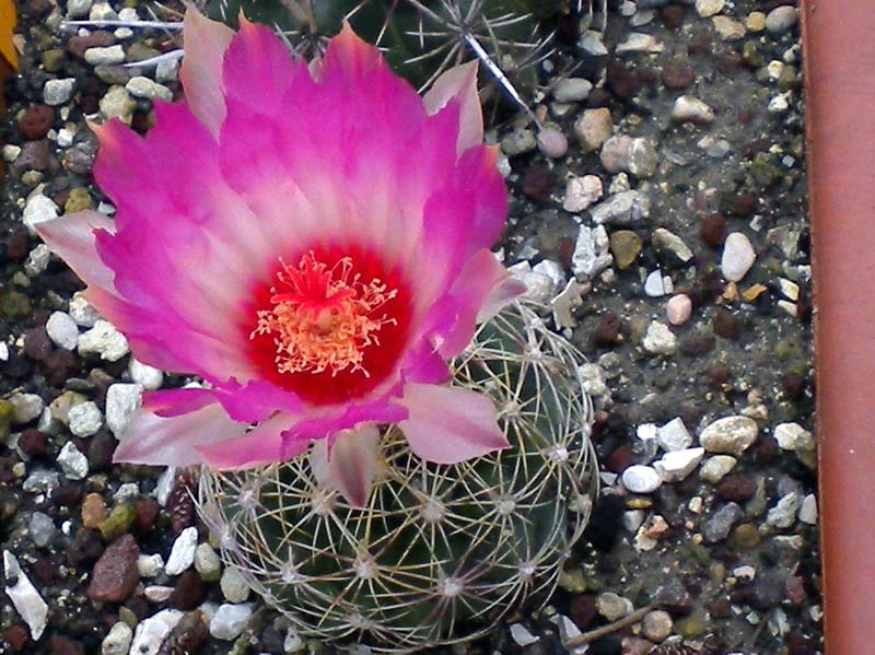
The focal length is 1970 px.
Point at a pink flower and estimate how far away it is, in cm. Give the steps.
Position in the image: (296, 256)
Edges: (244, 20), (358, 501)
Size in the image = sqrt((358 - 244)^2 + (501 - 20)^2) = 494 px
Real size: about 5.8 cm
Depth = focal length * real size / size in the image = 1970 * 5.8 / 494 = 23.1 cm
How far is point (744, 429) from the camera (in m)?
0.31
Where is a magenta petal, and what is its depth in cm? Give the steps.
Position in the image: (175, 436)
Edges: (116, 448), (244, 423)
Size in the image = sqrt((244 - 116)^2 + (448 - 423)^2) = 130 px
Real size: about 1.5 cm
Depth = focal length * real size / size in the image = 1970 * 1.5 / 130 = 22.7 cm
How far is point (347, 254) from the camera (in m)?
0.24
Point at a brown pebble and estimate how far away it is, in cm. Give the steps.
Position in the image: (116, 571)
Edges: (102, 601), (131, 536)
Size in the image = sqrt((131 - 102)^2 + (601 - 536)^2) = 71 px
Real size: about 1.1 cm
Depth = focal length * real size / size in the image = 1970 * 1.1 / 71 = 30.5 cm
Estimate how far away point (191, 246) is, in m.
0.23
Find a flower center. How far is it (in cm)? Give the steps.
Position in the image: (324, 317)
Edges: (249, 338), (397, 293)
Size in the image = sqrt((397 - 249)^2 + (338 - 293)^2) = 155 px
Real size: about 1.9 cm
Depth = focal length * real size / size in the image = 1970 * 1.9 / 155 = 24.1 cm
